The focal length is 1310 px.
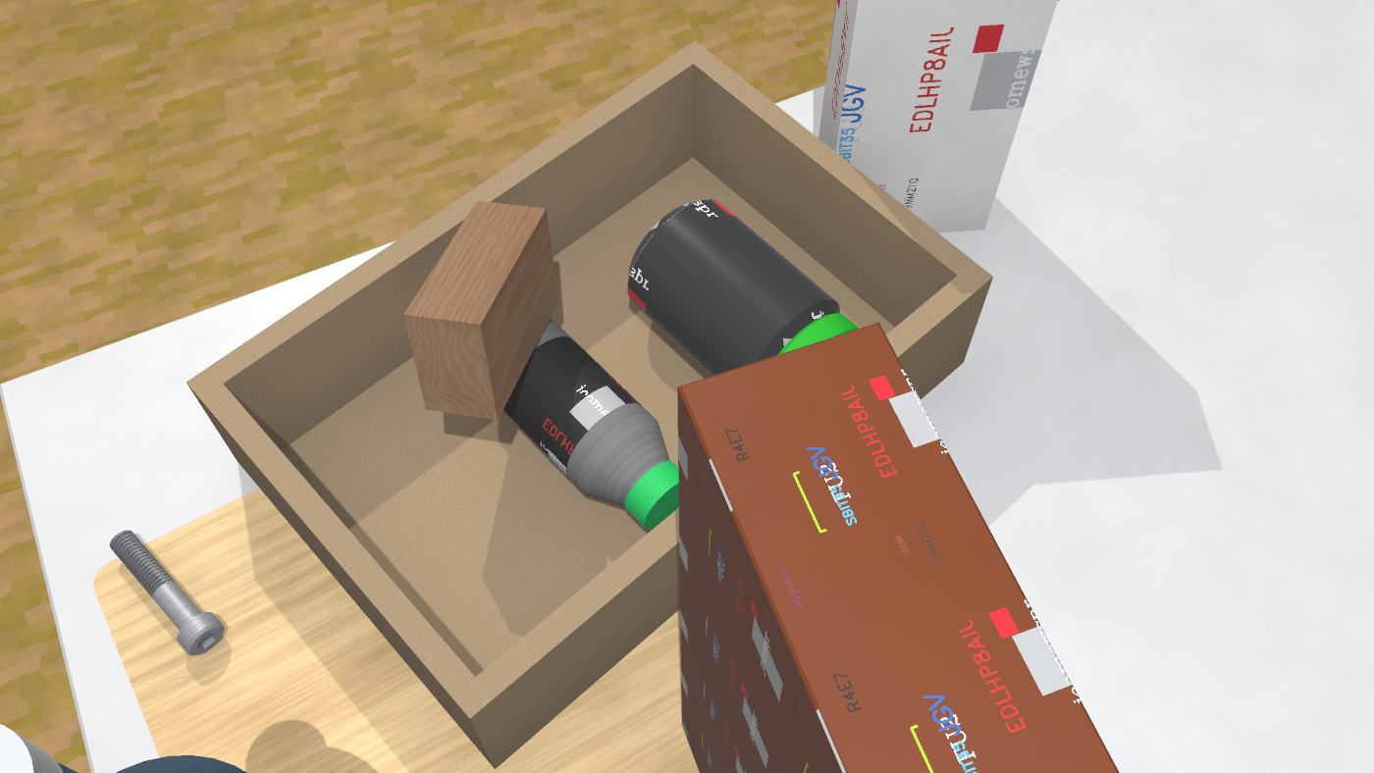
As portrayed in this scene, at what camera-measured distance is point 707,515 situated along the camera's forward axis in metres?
0.335

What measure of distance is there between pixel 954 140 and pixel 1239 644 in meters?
0.267

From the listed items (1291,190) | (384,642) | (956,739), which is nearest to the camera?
(956,739)

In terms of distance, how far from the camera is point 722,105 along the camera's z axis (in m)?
0.666

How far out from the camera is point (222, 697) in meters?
0.575

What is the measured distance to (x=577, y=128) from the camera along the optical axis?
2.106 ft

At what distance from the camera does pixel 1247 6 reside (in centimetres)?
78.9

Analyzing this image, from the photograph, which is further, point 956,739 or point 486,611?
point 486,611

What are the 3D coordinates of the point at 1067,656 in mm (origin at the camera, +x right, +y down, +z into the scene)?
(169, 120, 585)

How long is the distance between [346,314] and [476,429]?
85mm

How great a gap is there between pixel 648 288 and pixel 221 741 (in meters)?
0.276

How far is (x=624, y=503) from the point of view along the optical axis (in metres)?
0.594

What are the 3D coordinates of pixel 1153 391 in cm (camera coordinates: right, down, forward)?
(23.2, 0.3, 65.4)

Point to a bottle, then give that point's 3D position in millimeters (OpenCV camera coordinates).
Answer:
(594,429), at (-41, 19, 586)

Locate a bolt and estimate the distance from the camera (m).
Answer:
[168,595], 0.583 m

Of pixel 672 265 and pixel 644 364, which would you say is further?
pixel 644 364

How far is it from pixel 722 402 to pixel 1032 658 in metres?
0.092

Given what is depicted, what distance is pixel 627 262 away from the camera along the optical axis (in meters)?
0.690

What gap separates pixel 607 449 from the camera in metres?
0.583
